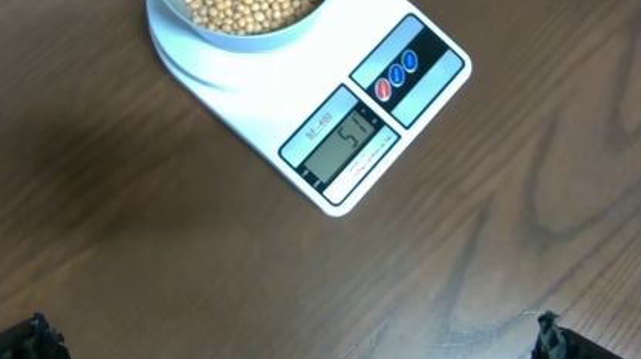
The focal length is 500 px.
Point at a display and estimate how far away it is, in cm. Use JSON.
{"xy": [352, 133], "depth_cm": 34.0}
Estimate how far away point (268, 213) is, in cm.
34.7
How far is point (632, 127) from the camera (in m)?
0.361
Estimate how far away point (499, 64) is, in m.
0.371
